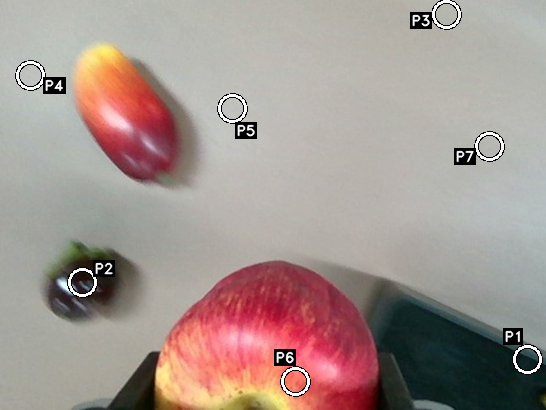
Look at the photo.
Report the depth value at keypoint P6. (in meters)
about 0.123 m
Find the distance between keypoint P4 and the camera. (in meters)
about 0.429 m
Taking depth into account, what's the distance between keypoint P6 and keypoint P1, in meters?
about 0.350 m
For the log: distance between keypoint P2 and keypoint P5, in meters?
about 0.197 m
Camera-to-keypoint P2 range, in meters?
about 0.382 m
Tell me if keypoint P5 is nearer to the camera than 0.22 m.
no
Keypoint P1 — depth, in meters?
about 0.380 m
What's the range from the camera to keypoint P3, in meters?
about 0.379 m
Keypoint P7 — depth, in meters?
about 0.378 m
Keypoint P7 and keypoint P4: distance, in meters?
about 0.422 m
